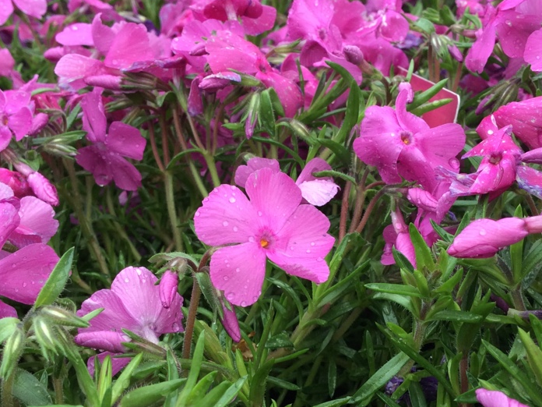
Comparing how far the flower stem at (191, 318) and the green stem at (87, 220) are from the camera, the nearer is the flower stem.
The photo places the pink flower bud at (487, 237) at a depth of 14.2cm.
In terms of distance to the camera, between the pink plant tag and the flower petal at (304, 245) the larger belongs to the pink plant tag.
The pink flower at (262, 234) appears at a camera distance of 15.8cm.
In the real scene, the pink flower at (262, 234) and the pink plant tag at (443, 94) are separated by 6.1cm, point to point.
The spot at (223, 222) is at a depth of 15.6cm.
